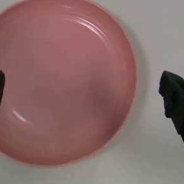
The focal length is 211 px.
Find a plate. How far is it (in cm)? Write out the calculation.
Location: (51, 79)
Opposite edges: (13, 4), (93, 153)
Size in the image = sqrt((93 - 13)^2 + (153 - 4)^2) = 169 px
Physical size ≈ 17.2 cm
Distance from the camera = focal length * physical size / size in the image = 211 * 17.2 / 169 = 21.5 cm
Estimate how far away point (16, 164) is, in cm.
21.1
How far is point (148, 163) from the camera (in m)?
0.192
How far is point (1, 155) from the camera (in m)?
0.214
